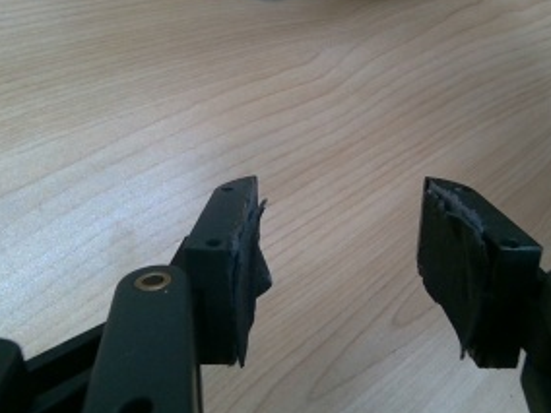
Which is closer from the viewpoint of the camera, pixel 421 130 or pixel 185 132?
pixel 185 132

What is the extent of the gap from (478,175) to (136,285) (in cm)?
21.1

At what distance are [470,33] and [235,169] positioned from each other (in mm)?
198

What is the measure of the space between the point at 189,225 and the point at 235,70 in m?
0.078

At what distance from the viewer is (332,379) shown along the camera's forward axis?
165 millimetres

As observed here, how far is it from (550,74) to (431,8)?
105mm

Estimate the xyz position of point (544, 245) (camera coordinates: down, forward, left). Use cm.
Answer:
(2.2, 23.2, -15.4)

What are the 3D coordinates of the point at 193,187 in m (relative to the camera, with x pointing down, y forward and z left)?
(-0.008, 0.170, 0.033)

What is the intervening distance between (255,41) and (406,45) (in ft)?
0.317

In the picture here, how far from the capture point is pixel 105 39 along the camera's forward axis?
0.178 meters

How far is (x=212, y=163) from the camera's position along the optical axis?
176 mm

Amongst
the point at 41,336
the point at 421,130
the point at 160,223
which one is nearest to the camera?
the point at 41,336

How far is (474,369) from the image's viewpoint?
0.189 meters

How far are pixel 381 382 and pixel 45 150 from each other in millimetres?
157

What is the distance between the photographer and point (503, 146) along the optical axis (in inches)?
9.68

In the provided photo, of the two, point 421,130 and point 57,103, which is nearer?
point 57,103

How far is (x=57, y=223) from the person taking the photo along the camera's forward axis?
149 millimetres

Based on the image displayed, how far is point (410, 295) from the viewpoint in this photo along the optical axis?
0.189 m

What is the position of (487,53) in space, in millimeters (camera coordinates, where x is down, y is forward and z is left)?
(-102, 270, -141)

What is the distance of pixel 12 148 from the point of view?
0.152 m

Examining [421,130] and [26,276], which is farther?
[421,130]

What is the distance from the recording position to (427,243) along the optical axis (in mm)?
100

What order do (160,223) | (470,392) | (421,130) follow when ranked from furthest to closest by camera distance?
(421,130)
(470,392)
(160,223)
